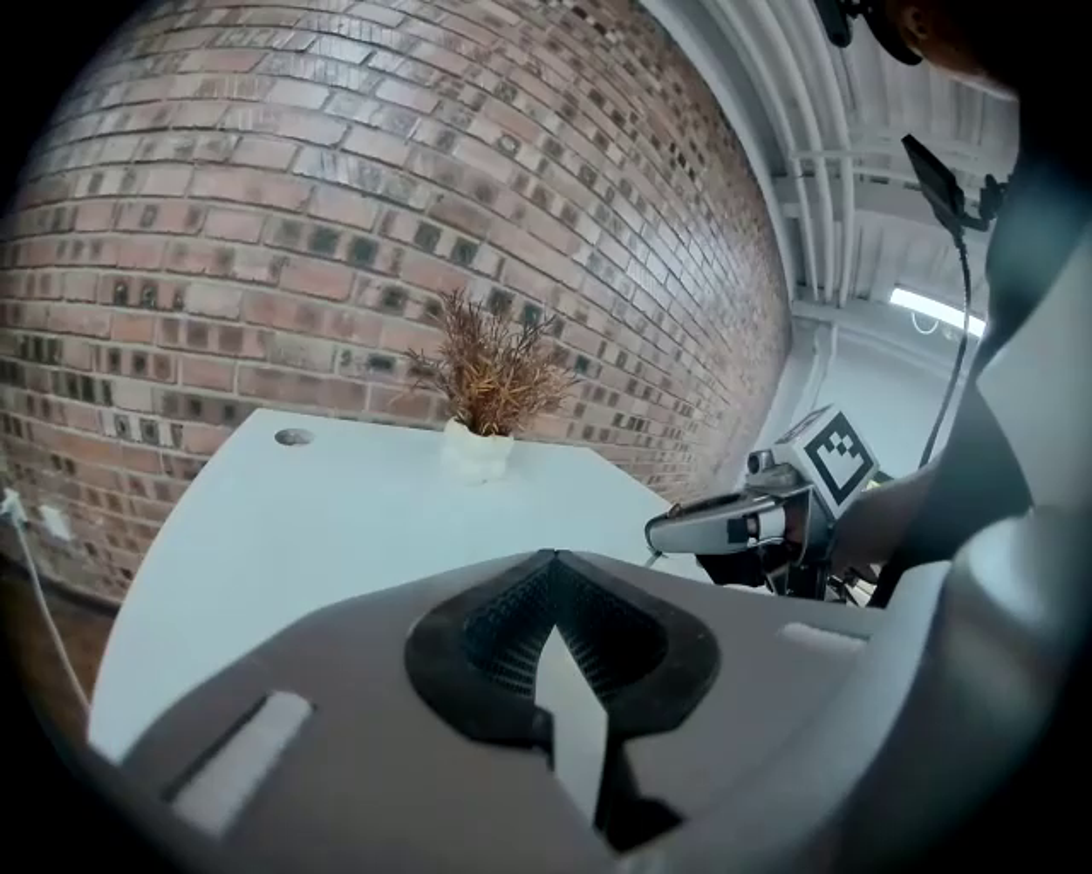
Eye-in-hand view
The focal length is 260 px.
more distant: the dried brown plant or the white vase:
the white vase
